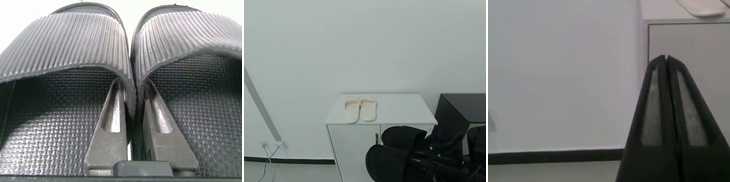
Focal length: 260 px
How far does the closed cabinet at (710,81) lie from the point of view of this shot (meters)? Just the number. 0.445
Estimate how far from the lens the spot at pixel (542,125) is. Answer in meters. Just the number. 0.851
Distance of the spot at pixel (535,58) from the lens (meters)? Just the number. 0.704
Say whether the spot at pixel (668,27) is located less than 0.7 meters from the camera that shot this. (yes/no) yes
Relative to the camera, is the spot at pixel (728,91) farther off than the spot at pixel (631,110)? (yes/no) no
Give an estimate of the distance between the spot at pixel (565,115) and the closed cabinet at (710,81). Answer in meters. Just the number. 0.493
